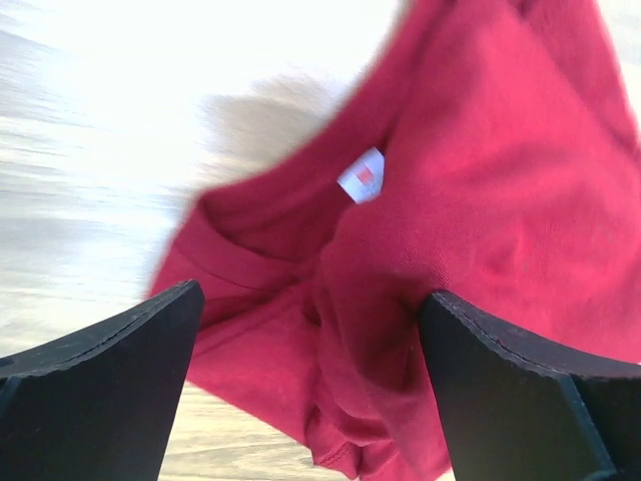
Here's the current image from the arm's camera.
1. right of the claw: the red cloth at (493, 107)? Yes or no?
Yes.
2. How far from the camera would you say the red cloth at (493, 107) is, in m?
0.174
